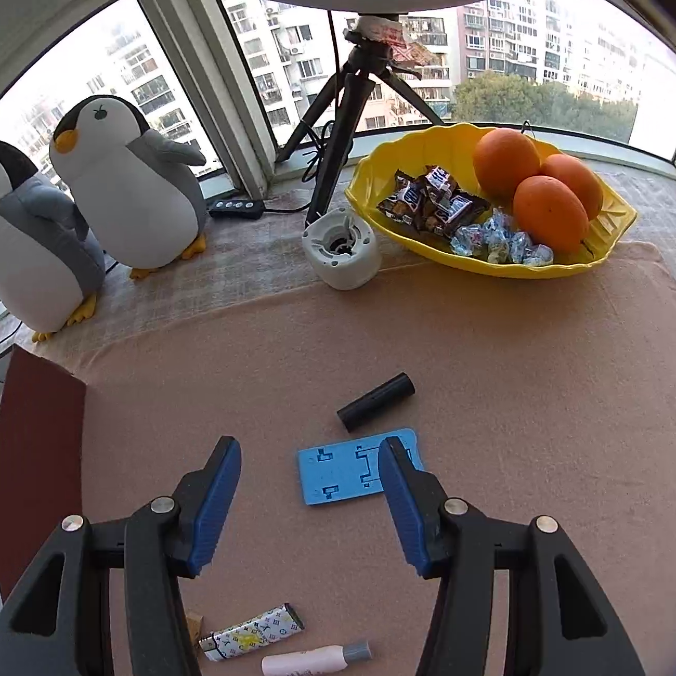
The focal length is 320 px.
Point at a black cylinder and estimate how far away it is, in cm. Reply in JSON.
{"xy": [377, 402], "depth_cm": 20.0}
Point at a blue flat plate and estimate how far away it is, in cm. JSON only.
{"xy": [343, 468], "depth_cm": 19.4}
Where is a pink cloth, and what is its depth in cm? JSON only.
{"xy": [515, 416], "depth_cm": 18.5}
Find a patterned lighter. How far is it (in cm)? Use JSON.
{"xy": [254, 631], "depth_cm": 15.4}
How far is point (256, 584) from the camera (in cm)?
17.8
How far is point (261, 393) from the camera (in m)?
0.236
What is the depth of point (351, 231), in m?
0.227
